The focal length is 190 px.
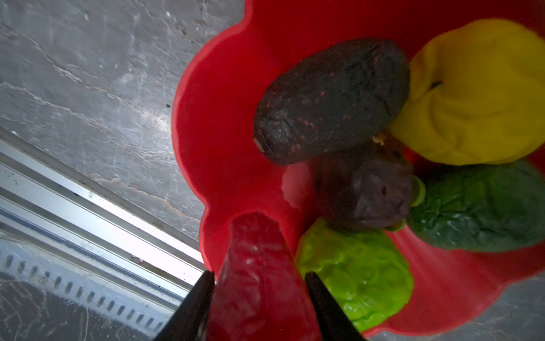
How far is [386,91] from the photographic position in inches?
3.49

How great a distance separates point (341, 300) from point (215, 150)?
108mm

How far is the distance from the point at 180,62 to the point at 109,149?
0.086m

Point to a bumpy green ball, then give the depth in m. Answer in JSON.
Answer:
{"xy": [354, 272], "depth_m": 0.110}

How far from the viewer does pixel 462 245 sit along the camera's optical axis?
0.405 feet

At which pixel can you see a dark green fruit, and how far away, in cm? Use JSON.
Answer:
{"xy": [477, 206], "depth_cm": 11.2}

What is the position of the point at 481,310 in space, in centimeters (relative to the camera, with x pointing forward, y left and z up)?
(14.3, -16.5, -9.7)

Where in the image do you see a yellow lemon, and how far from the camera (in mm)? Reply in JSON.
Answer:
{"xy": [477, 94], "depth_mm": 83}

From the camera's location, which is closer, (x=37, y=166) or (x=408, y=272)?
(x=408, y=272)

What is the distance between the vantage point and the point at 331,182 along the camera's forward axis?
120 millimetres

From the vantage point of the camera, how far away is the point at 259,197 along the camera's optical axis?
147 millimetres

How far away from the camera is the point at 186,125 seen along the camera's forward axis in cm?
9.9

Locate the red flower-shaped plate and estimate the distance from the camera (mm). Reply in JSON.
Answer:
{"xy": [224, 141], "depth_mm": 120}

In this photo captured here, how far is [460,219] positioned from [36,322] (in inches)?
16.11

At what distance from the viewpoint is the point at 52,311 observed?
0.209 metres

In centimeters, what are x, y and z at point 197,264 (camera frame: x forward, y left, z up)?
(19.0, 6.2, -8.7)

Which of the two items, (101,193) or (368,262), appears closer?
(368,262)

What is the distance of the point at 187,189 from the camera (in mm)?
163

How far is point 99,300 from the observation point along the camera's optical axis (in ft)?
0.667

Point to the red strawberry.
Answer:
(253, 242)

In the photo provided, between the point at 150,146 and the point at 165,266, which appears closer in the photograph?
the point at 150,146

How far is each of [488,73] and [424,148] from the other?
37 millimetres
